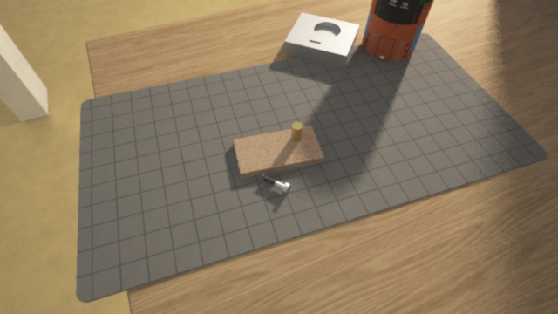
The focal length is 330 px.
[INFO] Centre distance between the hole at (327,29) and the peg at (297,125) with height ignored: 7.8 in
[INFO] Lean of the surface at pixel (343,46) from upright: 90 degrees
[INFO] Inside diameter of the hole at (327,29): 1.5 in
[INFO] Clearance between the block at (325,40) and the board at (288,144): 4.8 in
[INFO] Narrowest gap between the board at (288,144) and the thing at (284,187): 0.2 in
